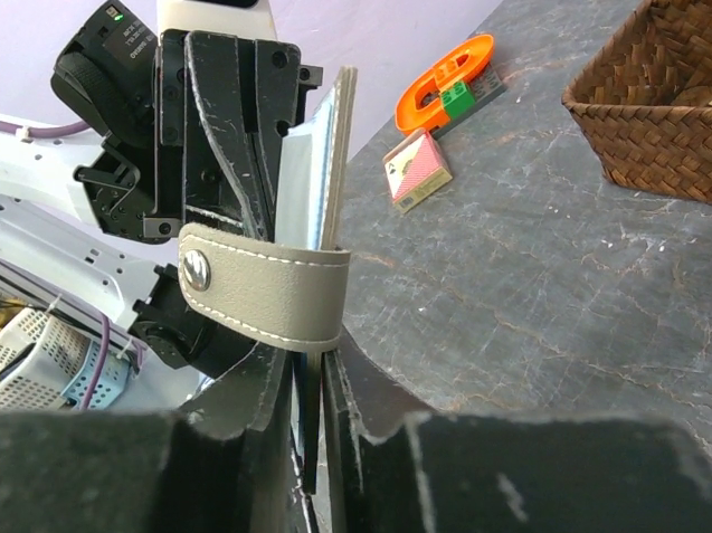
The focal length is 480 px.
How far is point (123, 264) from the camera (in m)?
0.486
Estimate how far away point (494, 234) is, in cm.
40.6
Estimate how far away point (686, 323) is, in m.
0.257
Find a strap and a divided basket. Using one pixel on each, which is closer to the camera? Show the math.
Strap: pixel (266, 287), depth ≈ 10.0 cm
Divided basket: pixel (677, 148), depth ≈ 26.6 cm
Depths: 10.0 < 26.6
Closer: strap
